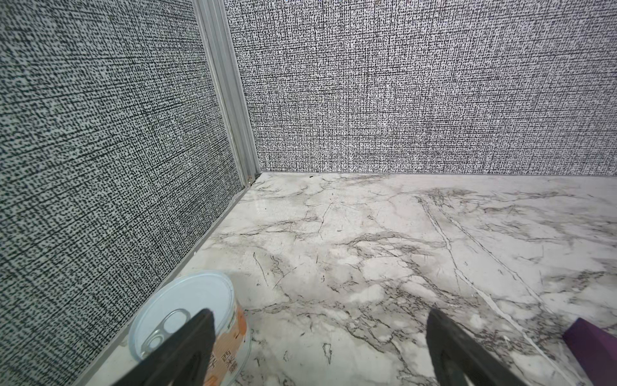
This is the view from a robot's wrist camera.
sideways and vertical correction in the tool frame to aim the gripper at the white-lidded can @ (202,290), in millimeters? The gripper should go 96 mm left and 61 mm down.
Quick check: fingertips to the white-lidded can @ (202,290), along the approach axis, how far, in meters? Close to 0.068 m.
